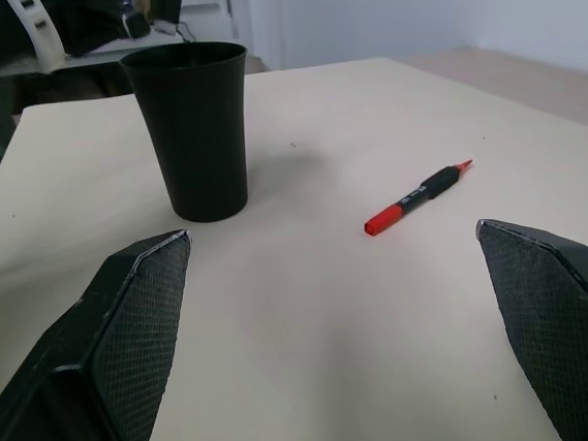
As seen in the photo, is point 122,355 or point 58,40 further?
point 58,40

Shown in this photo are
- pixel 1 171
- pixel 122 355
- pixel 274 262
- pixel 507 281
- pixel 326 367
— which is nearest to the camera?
pixel 122 355

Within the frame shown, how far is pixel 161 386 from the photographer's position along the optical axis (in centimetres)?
7.8

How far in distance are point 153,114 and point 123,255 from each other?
0.642 feet

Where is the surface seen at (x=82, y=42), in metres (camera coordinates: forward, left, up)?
(0.227, 0.119, 0.100)

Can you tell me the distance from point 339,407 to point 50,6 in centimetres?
24.1

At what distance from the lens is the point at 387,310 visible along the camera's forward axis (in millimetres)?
221

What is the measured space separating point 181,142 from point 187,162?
16mm

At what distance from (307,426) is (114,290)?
0.132m

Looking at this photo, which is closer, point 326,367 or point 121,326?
point 121,326

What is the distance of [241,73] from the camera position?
0.266 metres

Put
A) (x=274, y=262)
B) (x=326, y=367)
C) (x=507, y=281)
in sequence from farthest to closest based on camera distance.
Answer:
(x=274, y=262) > (x=326, y=367) > (x=507, y=281)

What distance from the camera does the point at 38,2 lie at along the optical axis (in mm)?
193

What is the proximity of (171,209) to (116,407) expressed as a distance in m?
0.271

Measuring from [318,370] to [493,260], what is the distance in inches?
4.72

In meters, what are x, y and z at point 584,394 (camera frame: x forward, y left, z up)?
(0.064, -0.046, -0.028)

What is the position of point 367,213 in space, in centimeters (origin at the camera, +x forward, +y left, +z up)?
(30.2, -5.4, 0.5)

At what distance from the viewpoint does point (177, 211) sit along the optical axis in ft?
1.012

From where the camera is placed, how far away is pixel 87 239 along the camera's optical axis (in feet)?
0.961

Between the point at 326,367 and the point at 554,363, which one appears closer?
the point at 554,363

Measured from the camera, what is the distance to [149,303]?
74mm

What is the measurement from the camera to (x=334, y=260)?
0.850 ft

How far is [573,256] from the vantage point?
0.071 m
